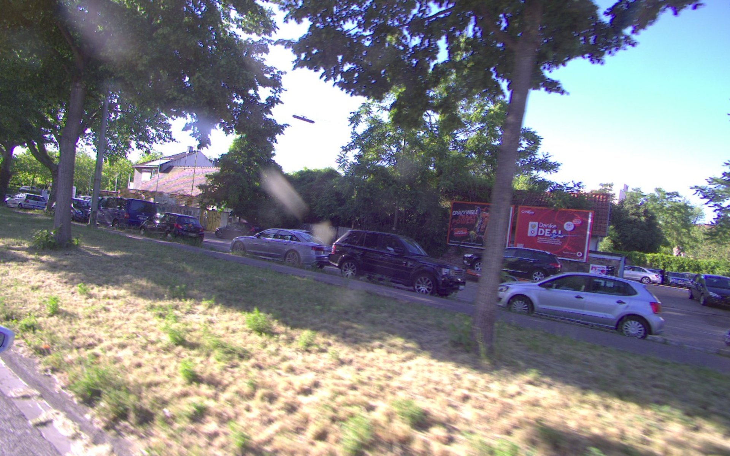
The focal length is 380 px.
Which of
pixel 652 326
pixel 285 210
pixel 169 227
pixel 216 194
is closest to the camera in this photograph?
pixel 652 326

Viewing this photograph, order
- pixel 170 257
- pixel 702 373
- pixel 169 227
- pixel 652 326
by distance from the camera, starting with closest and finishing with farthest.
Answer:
pixel 702 373 < pixel 652 326 < pixel 170 257 < pixel 169 227

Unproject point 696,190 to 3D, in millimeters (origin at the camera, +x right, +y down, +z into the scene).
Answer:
(18390, -2576, 20893)

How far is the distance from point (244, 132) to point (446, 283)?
6792 millimetres

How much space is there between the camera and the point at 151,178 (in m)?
49.4

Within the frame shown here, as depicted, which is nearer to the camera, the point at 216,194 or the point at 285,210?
the point at 285,210

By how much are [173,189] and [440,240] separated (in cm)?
3354

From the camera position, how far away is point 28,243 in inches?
407

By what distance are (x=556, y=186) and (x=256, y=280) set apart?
20.5 metres

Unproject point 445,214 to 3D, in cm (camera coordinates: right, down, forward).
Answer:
(546, -156, 2586)

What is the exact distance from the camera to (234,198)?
30.0 m

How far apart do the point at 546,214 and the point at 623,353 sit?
16834 mm

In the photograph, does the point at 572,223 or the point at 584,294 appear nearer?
the point at 584,294

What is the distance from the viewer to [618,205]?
6659 centimetres

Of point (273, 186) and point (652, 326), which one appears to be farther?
point (273, 186)

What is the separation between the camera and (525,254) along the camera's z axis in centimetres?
2170

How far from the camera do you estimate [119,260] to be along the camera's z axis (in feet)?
29.4

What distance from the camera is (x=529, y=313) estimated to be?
9.63 meters

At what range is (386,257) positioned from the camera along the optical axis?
39.4ft

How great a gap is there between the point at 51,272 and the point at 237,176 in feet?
84.5

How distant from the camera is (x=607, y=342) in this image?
729 cm

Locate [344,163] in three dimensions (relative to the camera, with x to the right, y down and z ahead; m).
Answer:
(-1.62, -5.16, 27.11)

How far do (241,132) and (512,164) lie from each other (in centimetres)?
702
